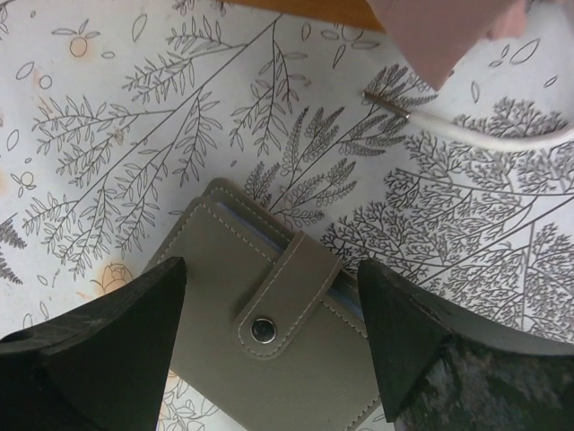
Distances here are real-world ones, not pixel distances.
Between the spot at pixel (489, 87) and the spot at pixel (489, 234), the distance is 2.2in.
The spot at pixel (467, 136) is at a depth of 5.7in.
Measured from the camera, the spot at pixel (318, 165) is 6.2in away.
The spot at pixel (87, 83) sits 6.5in from the camera.
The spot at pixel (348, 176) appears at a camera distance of 6.2in.
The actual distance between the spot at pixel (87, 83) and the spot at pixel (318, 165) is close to 4.2in.
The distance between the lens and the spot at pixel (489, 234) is 6.0in.
